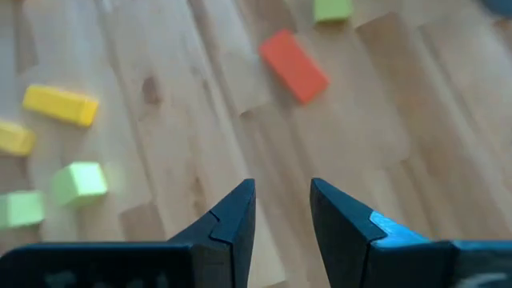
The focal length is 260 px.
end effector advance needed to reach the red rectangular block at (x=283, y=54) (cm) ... 13.5
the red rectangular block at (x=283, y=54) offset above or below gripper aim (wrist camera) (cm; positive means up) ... +5.0
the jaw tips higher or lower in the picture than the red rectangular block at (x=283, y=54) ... lower
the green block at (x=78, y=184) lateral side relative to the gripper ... left
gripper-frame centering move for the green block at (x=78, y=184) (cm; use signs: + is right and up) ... (-16.9, -5.5)
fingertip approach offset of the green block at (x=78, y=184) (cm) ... 10.2
